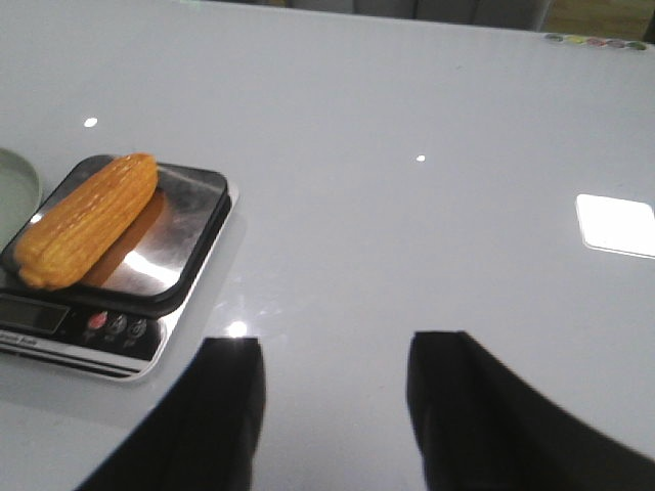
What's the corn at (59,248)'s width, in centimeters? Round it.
4 centimeters
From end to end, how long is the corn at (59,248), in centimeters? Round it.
13 centimeters
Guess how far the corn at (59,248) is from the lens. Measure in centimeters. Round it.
33 centimeters
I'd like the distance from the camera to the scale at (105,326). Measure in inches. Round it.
14 inches
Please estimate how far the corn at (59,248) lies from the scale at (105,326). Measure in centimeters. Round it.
6 centimeters
